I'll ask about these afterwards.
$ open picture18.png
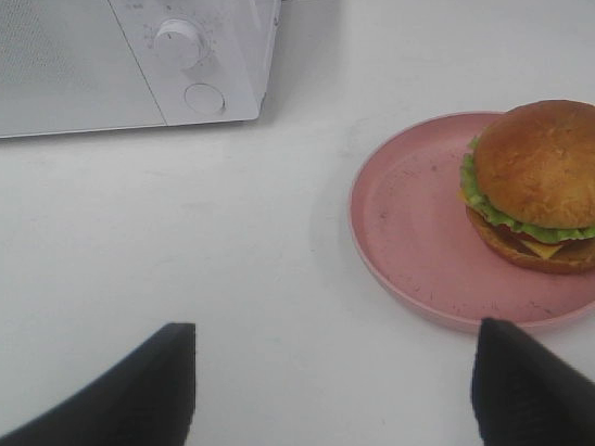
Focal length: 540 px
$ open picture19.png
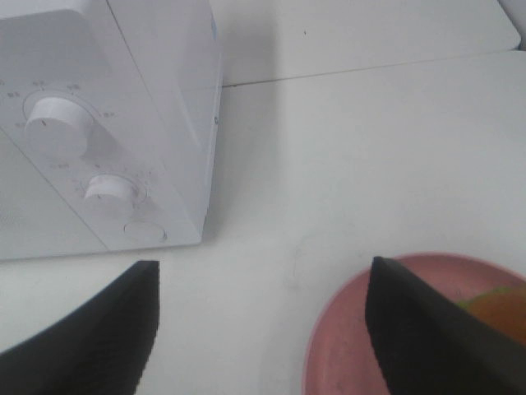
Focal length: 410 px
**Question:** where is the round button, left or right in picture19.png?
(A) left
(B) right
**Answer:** A

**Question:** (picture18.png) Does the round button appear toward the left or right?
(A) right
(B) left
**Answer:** B

